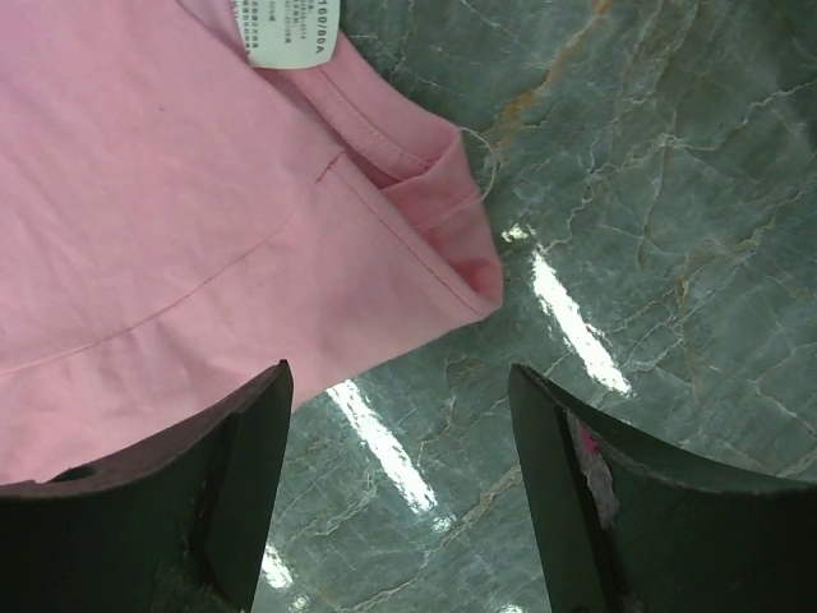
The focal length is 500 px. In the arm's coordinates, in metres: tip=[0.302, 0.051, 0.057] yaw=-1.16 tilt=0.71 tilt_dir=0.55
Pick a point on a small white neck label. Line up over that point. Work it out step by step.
Small white neck label: pixel (285, 32)
Where the gripper would land: (411, 349)
Offset right in the image ~ -0.044 m
Offset up in the image ~ 0.112 m
Image right, in the arm's axes = (cos(yaw), sin(yaw)) = (cos(-1.16), sin(-1.16)) = (0.399, -0.917)
Image up, in the arm's axes = (-sin(yaw), cos(yaw)) = (0.917, 0.399)
Move = offset right * image right + offset up * image up = -0.044 * (0.399, -0.917) + 0.112 * (0.917, 0.399) = (0.085, 0.085) m
Goal = tip + move = (0.302, 0.051) + (0.085, 0.085) = (0.387, 0.136) m
Length of the move = sqrt(0.085**2 + 0.085**2) = 0.120 m
Lined up before moving (within 0.02 m)? 0.120 >= 0.02, so no
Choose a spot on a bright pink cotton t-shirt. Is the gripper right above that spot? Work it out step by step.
Bright pink cotton t-shirt: pixel (213, 220)
Where the gripper would land: (411, 349)
Offset right in the image ~ -0.077 m
Offset up in the image ~ 0.048 m
Image right, in the arm's axes = (cos(yaw), sin(yaw)) = (cos(-1.16), sin(-1.16)) = (0.399, -0.917)
Image up, in the arm's axes = (-sin(yaw), cos(yaw)) = (0.917, 0.399)
Move = offset right * image right + offset up * image up = -0.077 * (0.399, -0.917) + 0.048 * (0.917, 0.399) = (0.013, 0.090) m
Goal = tip + move = (0.302, 0.051) + (0.013, 0.090) = (0.315, 0.141) m
Length of the move = sqrt(0.013**2 + 0.090**2) = 0.091 m
Lined up (within 0.02 m)? 0.091 >= 0.02, so no
